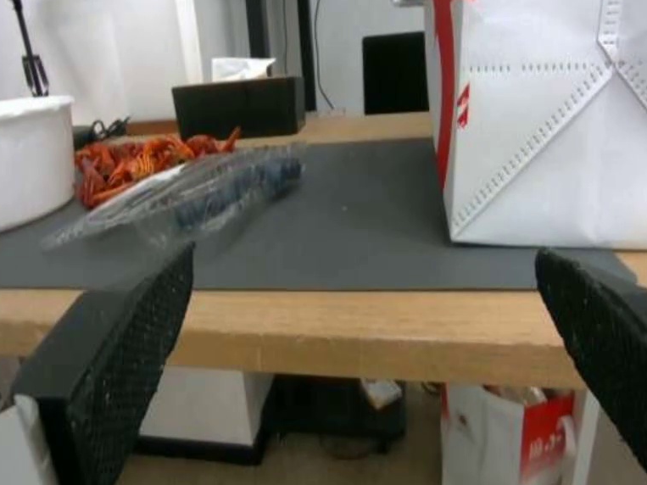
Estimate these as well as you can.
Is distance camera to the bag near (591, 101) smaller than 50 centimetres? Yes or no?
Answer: yes
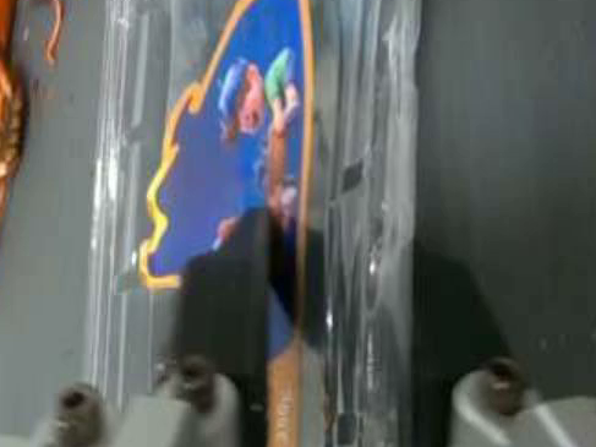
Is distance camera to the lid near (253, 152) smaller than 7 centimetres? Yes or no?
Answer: no
